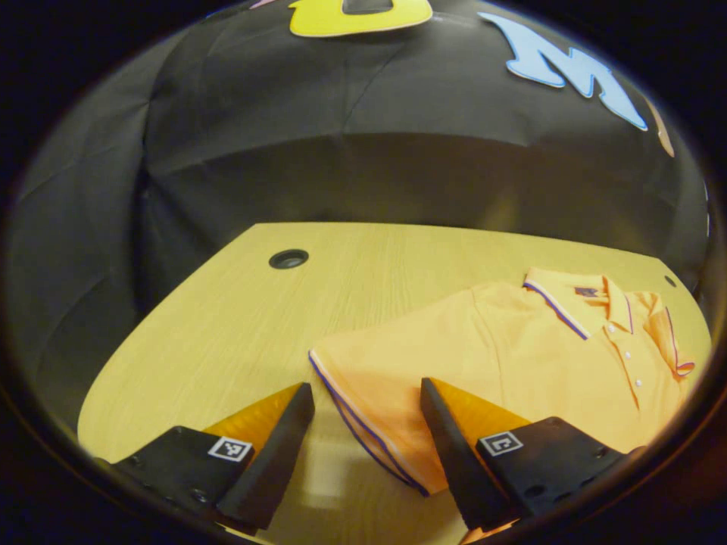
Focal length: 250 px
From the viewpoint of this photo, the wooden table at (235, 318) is 22 cm away.
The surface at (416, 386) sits 16 cm from the camera.
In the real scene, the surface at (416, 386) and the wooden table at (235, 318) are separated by 19 cm, point to point.
